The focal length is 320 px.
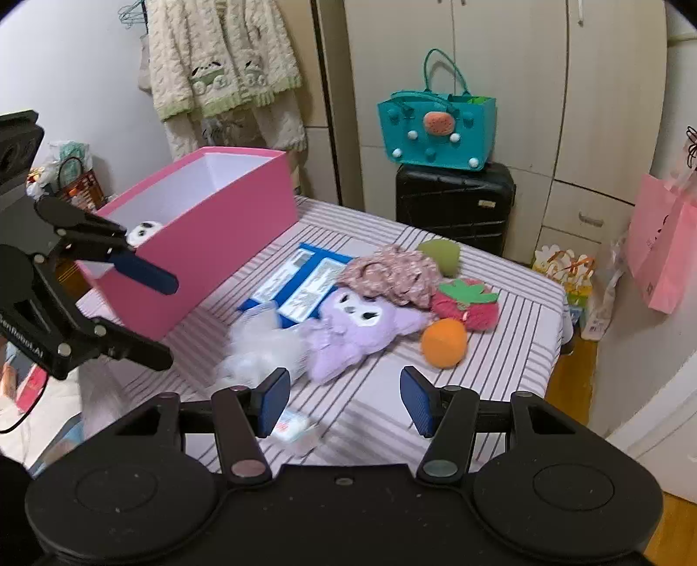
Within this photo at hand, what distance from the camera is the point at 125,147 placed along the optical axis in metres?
1.174

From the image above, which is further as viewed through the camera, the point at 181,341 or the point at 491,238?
the point at 491,238

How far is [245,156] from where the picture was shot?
0.437 meters

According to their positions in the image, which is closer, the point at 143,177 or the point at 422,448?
the point at 422,448

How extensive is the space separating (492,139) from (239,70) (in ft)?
2.867

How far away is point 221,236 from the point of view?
0.358 metres

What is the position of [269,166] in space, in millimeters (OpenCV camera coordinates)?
(-94, -172, 378)

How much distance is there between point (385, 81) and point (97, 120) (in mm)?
1270

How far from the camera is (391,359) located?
0.289 m

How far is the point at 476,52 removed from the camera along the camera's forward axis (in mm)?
684

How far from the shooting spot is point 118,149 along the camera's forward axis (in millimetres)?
1146

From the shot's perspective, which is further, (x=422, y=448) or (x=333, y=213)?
(x=333, y=213)

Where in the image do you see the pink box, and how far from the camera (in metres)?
(218, 248), 0.361 metres

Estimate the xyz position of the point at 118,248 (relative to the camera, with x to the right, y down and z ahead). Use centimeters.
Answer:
(-16.8, -4.1, 19.7)

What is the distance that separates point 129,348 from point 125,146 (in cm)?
158.5

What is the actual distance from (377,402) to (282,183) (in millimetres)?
306

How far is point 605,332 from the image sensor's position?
0.904 m

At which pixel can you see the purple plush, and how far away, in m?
[357,327], 0.274 m

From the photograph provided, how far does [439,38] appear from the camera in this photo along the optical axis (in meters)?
0.704
